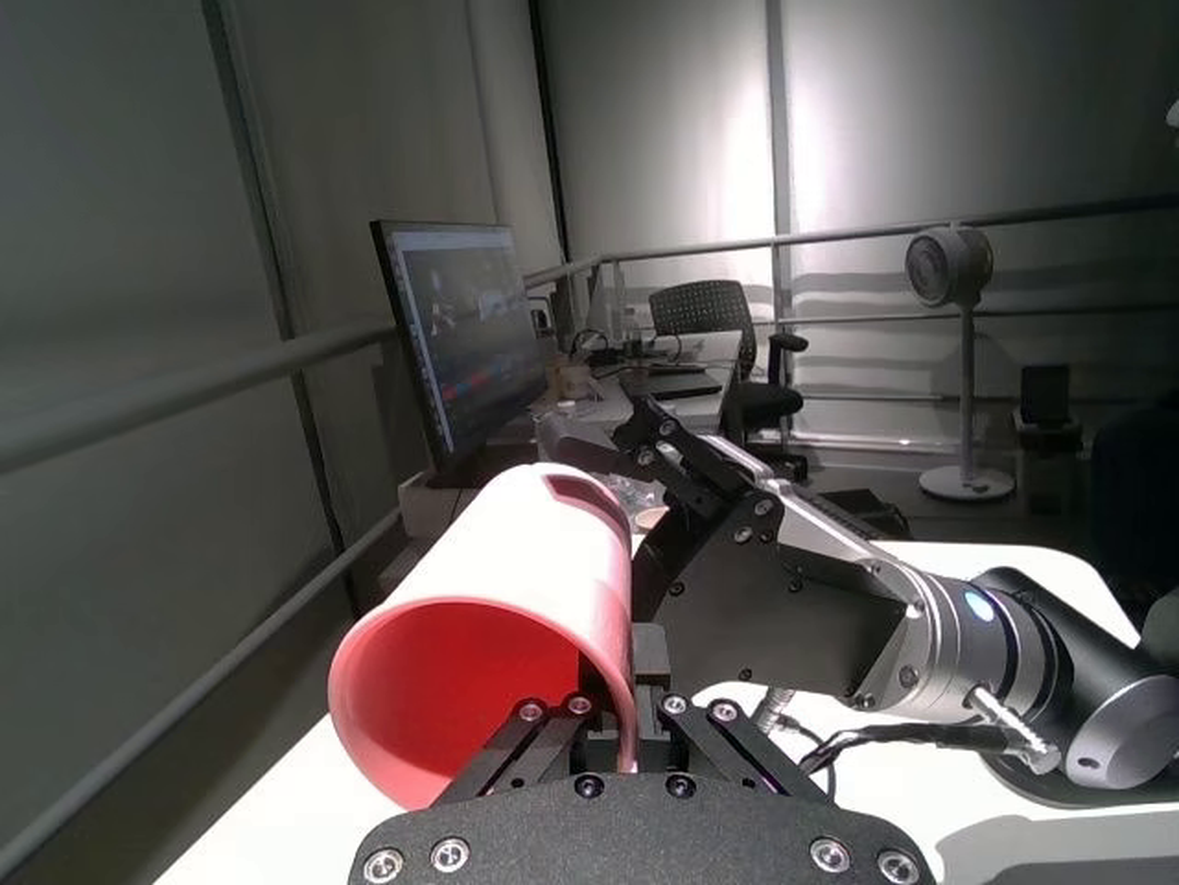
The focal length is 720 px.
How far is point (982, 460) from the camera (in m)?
3.067
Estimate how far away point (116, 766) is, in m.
0.746
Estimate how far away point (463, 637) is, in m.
0.209
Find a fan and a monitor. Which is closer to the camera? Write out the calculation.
Fan: pixel (947, 259), depth ≈ 241.6 cm
Monitor: pixel (452, 275), depth ≈ 122.6 cm
Depths: 122.6 < 241.6
Closer: monitor
